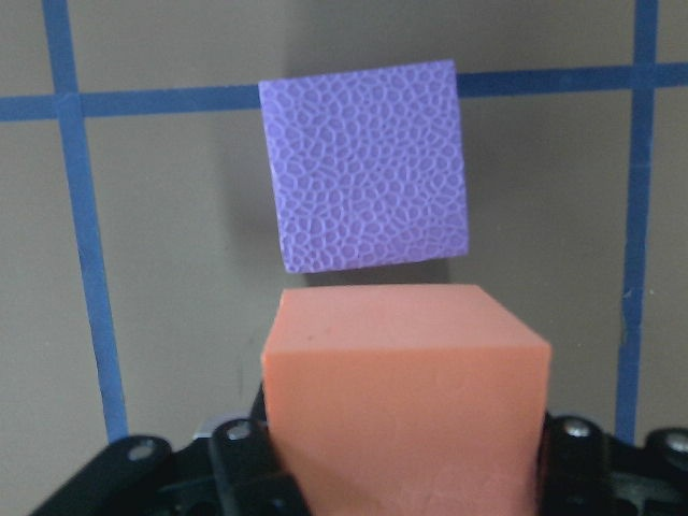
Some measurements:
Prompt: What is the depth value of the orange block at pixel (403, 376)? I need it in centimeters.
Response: I'd say 11.2 cm.

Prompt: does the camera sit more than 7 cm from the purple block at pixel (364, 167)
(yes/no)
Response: Yes.

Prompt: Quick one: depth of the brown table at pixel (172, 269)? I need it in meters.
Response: Roughly 0.221 m from the viewpoint.

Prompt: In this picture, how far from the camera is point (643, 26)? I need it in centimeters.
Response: Approximately 20.7 cm.

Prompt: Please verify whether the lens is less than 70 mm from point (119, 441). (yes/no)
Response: No.

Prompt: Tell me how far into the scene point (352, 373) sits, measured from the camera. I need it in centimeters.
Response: Approximately 11.1 cm.

